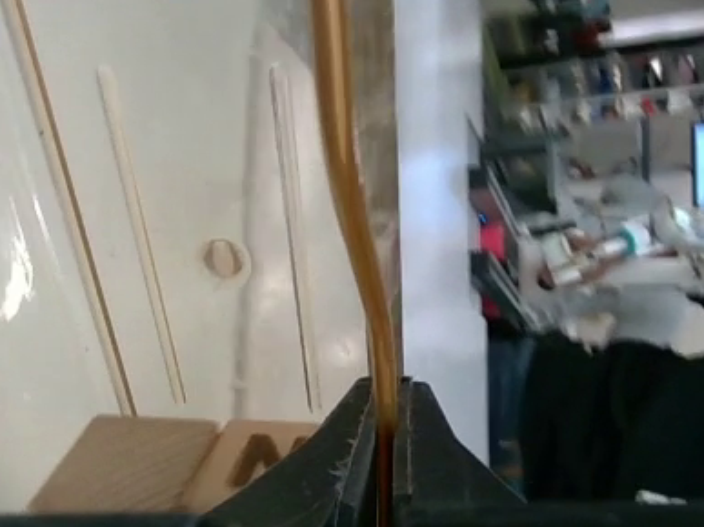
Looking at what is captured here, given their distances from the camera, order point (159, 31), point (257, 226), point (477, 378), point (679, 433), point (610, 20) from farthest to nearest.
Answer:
point (610, 20)
point (679, 433)
point (477, 378)
point (257, 226)
point (159, 31)

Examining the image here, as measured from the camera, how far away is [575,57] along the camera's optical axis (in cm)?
434.1

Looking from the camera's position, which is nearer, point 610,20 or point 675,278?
point 675,278

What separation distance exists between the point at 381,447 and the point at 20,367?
14.0 cm

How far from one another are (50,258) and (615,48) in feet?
14.989

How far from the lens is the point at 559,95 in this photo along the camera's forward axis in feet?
14.169

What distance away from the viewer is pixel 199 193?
12.33 inches

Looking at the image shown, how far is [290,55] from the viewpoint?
412 millimetres

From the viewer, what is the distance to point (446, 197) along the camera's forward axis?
0.756 metres

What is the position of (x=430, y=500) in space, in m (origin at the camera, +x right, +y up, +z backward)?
(0.009, -0.028, -0.082)

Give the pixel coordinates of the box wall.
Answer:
[350, 200]

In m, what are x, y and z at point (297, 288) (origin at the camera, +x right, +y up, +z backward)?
(-0.029, -0.014, -0.392)

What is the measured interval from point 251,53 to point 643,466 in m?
0.906

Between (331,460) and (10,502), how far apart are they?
150mm

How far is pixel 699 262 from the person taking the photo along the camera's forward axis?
3.275 feet

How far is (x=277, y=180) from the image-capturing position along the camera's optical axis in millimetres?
383

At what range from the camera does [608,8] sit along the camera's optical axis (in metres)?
4.353
